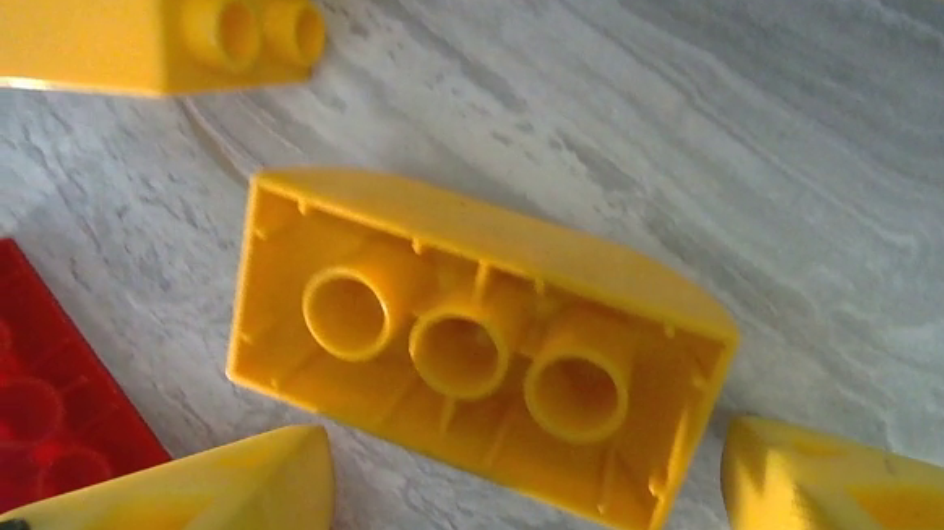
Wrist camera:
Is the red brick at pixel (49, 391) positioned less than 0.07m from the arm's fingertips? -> no
